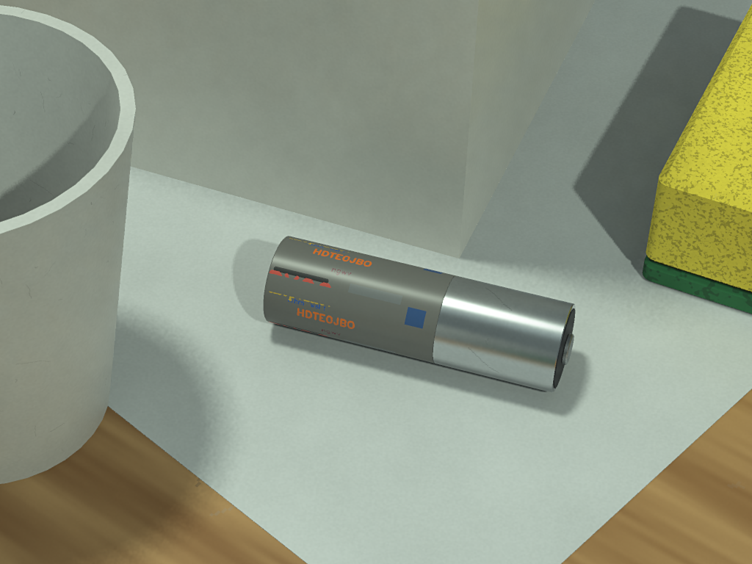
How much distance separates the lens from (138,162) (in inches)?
18.50

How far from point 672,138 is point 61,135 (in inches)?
6.89

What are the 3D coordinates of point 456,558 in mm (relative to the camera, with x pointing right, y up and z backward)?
(17, -59, -382)

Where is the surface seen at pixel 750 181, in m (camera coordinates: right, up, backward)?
(0.088, 0.024, -0.421)

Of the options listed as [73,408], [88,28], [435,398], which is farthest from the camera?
[88,28]

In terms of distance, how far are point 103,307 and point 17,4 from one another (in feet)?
0.358

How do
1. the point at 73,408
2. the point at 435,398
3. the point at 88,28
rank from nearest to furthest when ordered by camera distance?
the point at 73,408 → the point at 435,398 → the point at 88,28

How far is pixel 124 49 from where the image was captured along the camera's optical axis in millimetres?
445

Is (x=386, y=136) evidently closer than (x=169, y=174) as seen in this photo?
Yes

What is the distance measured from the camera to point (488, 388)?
0.418 metres

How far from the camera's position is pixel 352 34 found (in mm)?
415

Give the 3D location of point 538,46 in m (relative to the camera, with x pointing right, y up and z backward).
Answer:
(0.042, 0.061, -0.471)

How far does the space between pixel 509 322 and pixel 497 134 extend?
6.6cm

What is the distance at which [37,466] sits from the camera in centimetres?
39.4

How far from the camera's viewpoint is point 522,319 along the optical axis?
406 millimetres

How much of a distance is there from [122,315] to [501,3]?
116 millimetres

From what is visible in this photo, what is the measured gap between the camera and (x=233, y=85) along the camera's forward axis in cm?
43.9

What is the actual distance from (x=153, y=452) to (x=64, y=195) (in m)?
0.083

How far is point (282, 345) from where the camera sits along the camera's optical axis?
426mm

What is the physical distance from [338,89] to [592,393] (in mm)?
93

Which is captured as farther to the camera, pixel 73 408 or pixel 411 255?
pixel 411 255

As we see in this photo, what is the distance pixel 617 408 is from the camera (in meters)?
0.414
